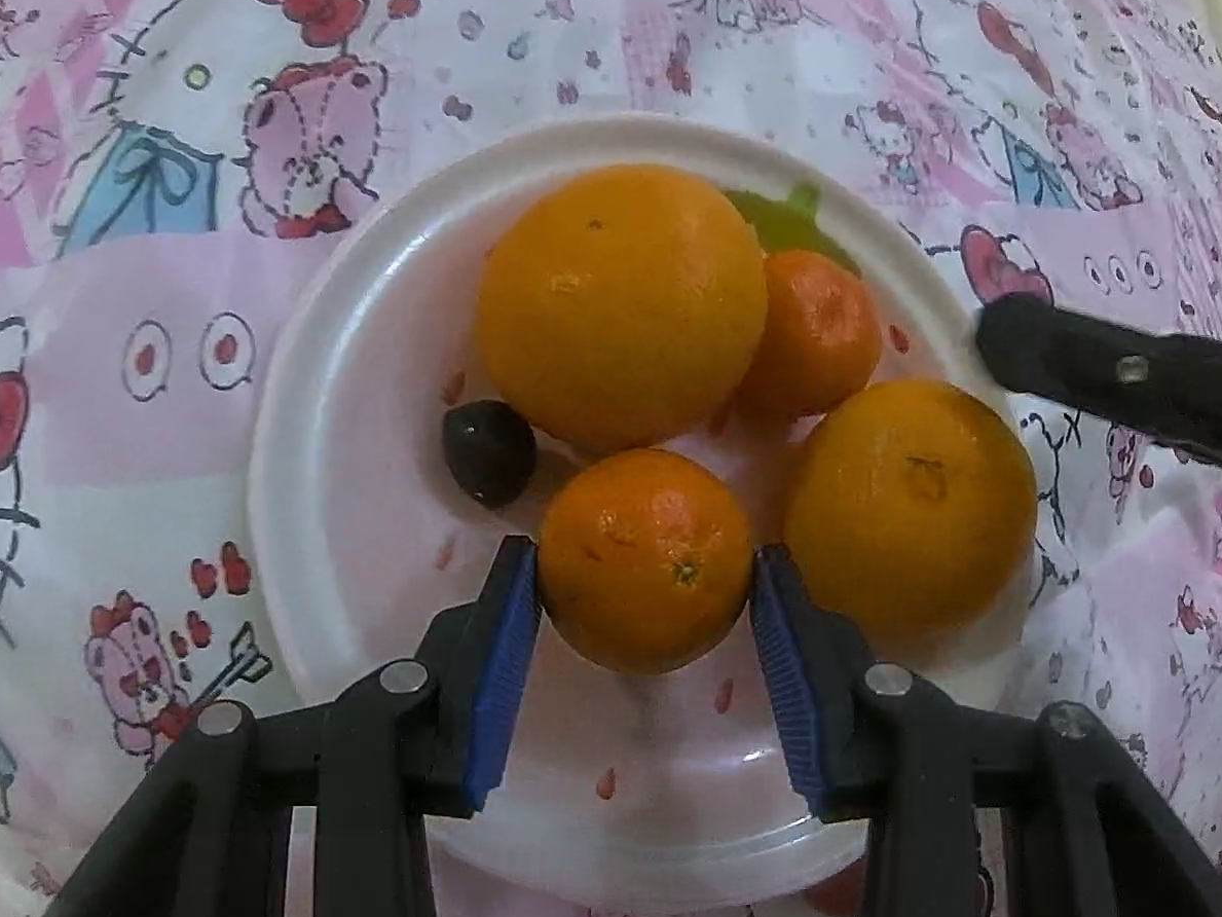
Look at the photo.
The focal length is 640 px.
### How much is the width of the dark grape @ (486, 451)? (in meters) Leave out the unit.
0.021

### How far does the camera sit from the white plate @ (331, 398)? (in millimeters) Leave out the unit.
124

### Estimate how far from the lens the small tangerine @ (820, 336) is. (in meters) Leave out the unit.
0.144

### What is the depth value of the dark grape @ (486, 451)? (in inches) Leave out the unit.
5.2

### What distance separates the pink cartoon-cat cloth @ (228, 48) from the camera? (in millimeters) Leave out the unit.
140

